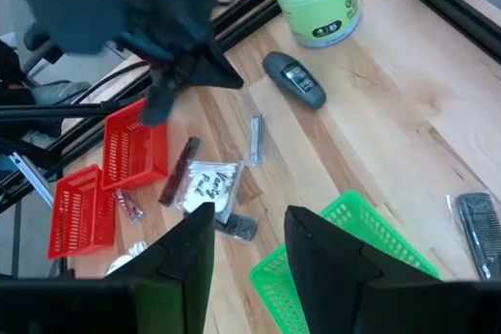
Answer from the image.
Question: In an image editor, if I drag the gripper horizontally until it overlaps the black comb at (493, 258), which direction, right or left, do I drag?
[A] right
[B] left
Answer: [A]

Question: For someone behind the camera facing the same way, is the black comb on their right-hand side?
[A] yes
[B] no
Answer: [A]

